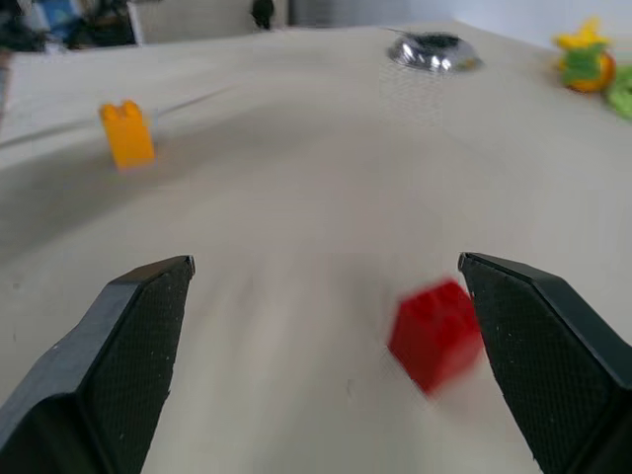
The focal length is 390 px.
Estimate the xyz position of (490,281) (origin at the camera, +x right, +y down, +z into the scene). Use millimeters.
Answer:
(42, 11, 89)

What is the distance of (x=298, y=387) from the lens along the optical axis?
0.605 feet

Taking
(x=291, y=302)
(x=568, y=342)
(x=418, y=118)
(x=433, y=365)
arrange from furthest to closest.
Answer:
(x=418, y=118)
(x=291, y=302)
(x=433, y=365)
(x=568, y=342)

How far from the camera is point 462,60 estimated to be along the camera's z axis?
0.57 m

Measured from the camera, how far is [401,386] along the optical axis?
18.5 cm

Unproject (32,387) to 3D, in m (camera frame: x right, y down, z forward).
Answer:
(-0.039, 0.022, 0.054)

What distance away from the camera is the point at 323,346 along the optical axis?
0.20 meters

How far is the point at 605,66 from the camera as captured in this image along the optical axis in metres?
0.48

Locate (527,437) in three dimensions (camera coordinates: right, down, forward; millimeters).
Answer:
(42, 39, 74)

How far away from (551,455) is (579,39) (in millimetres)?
656

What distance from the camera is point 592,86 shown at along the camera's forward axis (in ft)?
1.63

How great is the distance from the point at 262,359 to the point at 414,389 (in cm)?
7.6

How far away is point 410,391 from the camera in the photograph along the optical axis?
0.600 feet

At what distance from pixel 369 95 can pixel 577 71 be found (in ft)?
0.89

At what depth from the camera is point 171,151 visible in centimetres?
36.2

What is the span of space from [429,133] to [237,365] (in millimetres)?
312

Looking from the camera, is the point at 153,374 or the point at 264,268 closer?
the point at 153,374

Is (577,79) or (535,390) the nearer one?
(535,390)

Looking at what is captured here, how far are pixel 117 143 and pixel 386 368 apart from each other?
0.28 metres

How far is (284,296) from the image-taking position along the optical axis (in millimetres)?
228

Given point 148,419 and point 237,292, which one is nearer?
point 148,419

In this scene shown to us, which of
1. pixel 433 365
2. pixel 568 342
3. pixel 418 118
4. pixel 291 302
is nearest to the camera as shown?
pixel 568 342

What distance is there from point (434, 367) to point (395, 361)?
2.8 centimetres
